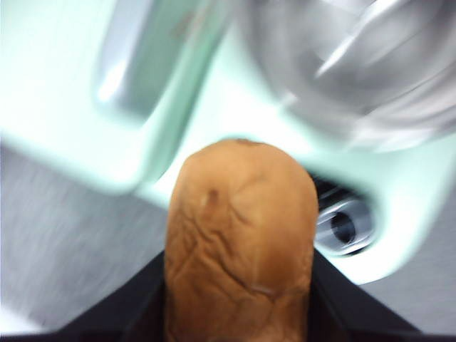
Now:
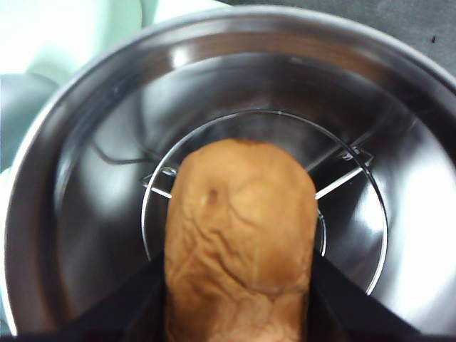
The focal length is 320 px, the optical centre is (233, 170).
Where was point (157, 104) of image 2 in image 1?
out of view
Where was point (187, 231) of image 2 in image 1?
moved
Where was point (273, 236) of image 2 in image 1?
moved
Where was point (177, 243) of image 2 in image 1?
moved
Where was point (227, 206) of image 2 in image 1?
moved
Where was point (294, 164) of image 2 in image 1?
moved
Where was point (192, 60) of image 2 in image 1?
out of view
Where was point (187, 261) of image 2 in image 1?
moved
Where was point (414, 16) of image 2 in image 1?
out of view
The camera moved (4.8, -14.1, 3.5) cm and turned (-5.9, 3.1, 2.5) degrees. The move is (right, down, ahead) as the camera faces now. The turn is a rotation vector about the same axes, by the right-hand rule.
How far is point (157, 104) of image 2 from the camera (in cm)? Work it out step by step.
Match in image 1: out of view, so can't triangulate
Depth by eye ≈ 14.0 cm
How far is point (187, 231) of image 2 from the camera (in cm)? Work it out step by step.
Match in image 1: it moved, so can't triangulate
Depth by eye ≈ 8.5 cm
